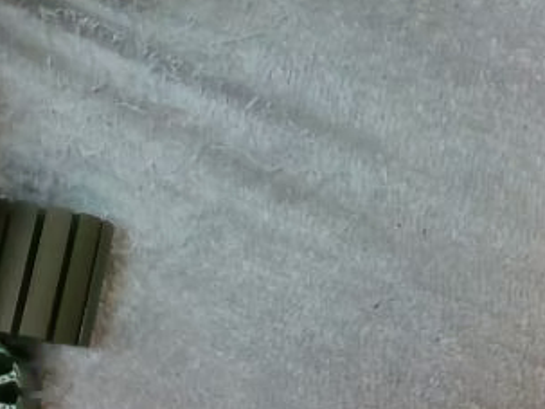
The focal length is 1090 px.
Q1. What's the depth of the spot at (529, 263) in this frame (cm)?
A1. 37.7

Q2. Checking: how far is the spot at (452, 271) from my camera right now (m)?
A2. 0.374

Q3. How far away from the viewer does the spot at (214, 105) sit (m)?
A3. 0.379

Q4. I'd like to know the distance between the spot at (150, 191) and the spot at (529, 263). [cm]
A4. 13.3

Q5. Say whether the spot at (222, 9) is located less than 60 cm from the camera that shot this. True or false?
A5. True.

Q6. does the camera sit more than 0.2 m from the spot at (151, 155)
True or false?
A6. True.

